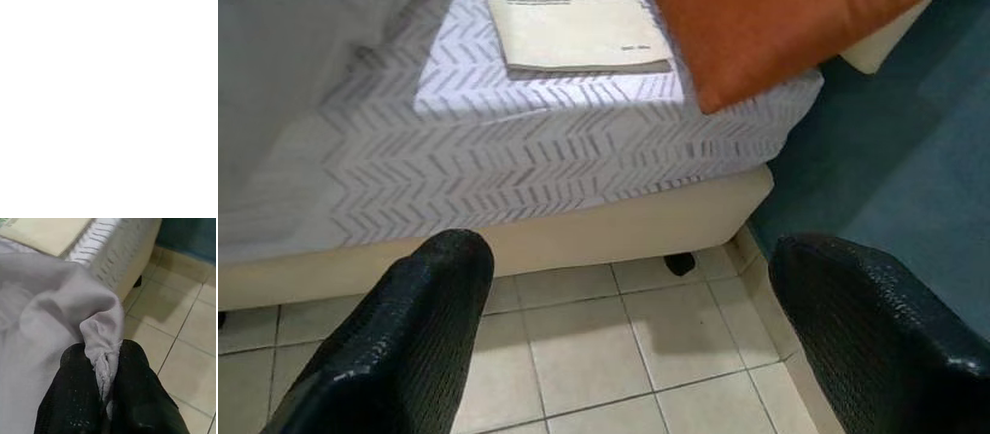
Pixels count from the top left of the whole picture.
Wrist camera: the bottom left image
From the viewpoint of this photo, the spot at (92, 237) is 18 in away.
The spot at (101, 293) is at a depth of 4 in.
The spot at (201, 305) appears at a camera distance of 36 in.
The spot at (201, 305) lies at a distance from the spot at (94, 305) of about 35 in.
